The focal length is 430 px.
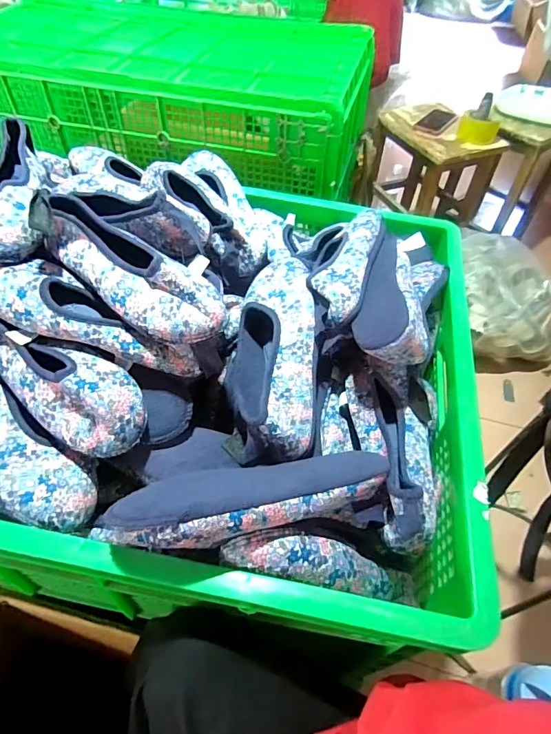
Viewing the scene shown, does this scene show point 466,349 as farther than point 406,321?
Yes

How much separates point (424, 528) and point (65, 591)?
1.565ft

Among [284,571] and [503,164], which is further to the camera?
[503,164]

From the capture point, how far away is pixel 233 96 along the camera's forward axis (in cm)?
86.0

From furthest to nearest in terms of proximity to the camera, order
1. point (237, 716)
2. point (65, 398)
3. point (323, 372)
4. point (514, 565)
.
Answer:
point (514, 565) > point (323, 372) > point (65, 398) > point (237, 716)

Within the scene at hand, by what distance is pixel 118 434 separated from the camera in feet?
1.44

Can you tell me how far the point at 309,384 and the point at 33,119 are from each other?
0.93m

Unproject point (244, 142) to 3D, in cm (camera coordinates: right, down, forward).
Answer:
(-6.3, -46.1, 89.4)

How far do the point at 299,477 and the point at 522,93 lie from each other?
160.9 cm

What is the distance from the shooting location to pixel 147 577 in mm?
385

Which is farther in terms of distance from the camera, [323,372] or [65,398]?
[323,372]

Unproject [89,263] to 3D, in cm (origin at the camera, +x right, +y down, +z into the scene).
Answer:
(-20.8, -11.6, 48.4)

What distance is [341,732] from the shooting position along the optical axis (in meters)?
0.39

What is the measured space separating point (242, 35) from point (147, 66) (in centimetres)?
32.6

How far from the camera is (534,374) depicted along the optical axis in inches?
45.81

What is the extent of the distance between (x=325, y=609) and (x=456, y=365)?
1.100 ft

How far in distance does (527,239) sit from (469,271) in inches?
30.57

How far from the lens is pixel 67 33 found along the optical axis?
1.06m

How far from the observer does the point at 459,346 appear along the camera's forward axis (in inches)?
22.64

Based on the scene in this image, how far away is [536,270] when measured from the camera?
4.094 ft

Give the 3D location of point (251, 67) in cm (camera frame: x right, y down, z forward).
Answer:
(-5.3, -66.6, 96.5)

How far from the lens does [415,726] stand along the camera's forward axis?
0.30 metres

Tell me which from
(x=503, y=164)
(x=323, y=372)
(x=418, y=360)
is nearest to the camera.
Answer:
(x=418, y=360)
